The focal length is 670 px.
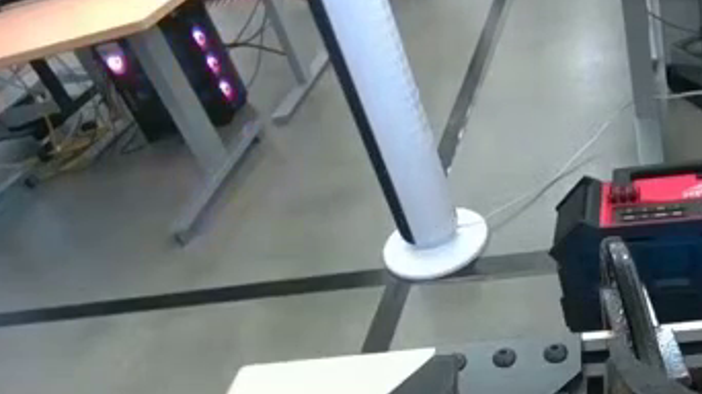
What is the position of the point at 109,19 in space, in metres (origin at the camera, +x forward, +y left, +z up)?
(2.066, 0.654, 0.488)

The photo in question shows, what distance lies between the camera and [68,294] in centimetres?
235.0

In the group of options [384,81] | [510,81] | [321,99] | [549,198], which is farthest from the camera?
[321,99]

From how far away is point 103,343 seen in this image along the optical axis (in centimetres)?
201.6

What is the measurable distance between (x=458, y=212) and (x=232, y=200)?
0.981 m

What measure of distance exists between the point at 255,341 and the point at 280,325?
0.074 metres

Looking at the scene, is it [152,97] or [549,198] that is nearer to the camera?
[549,198]

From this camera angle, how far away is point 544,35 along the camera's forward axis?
8.929 feet

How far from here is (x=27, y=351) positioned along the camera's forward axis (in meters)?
2.141

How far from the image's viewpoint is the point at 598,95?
2.138 meters

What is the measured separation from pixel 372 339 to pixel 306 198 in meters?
0.811

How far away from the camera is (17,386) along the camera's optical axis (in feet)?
6.569

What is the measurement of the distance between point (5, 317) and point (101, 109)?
152.0 centimetres

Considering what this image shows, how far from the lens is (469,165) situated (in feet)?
6.838

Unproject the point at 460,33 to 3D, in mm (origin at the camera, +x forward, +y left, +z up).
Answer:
(3054, -507, 735)

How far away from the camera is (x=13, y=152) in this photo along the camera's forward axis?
3.605 m

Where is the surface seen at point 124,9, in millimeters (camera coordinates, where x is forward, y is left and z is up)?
(2133, 636, 535)

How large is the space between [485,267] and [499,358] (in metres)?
1.418

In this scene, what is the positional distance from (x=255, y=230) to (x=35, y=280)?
2.803ft

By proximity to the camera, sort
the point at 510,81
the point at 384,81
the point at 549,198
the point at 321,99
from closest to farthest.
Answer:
1. the point at 384,81
2. the point at 549,198
3. the point at 510,81
4. the point at 321,99

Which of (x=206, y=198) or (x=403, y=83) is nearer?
(x=403, y=83)

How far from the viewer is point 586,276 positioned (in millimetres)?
1065
